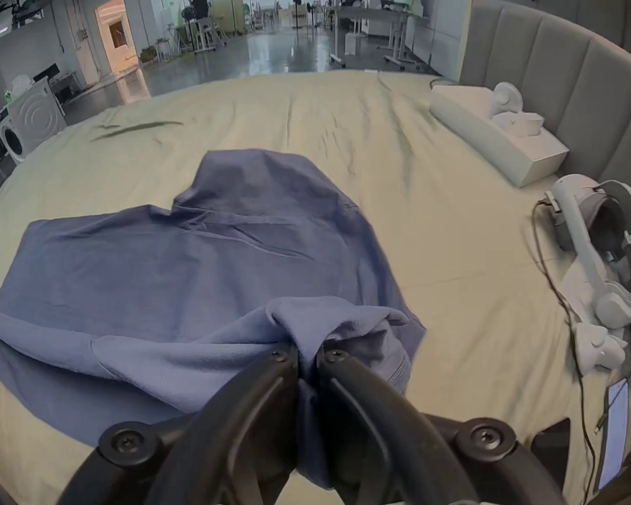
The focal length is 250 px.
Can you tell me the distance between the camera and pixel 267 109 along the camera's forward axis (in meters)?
0.466

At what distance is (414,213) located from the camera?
292mm

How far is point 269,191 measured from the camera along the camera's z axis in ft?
0.956

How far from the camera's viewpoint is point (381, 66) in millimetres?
2344

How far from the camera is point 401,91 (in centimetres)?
54.7

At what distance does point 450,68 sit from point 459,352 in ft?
9.969

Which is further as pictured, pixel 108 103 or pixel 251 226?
pixel 108 103

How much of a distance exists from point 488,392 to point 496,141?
0.405 m

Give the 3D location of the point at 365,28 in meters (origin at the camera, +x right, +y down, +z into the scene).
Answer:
(1.147, -4.760, 3.763)

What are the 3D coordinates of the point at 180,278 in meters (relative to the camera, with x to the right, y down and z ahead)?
(-0.144, 0.029, 0.239)

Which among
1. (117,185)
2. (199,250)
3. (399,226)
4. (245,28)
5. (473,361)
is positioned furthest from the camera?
(245,28)

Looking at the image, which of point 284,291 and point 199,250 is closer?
point 284,291

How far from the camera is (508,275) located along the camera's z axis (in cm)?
23.9

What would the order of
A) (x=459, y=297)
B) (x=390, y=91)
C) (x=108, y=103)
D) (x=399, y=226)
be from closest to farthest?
(x=459, y=297)
(x=399, y=226)
(x=390, y=91)
(x=108, y=103)

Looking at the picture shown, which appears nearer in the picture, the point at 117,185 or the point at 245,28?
the point at 117,185

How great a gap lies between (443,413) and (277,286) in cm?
19.4

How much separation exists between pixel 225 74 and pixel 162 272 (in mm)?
3167

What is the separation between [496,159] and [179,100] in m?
0.813

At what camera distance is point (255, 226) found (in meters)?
0.276

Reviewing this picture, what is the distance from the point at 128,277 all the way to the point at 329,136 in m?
0.370

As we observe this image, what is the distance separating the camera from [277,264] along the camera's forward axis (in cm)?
25.1

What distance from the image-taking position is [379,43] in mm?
3329

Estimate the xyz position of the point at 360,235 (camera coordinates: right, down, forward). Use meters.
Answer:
(0.050, -0.018, 0.268)
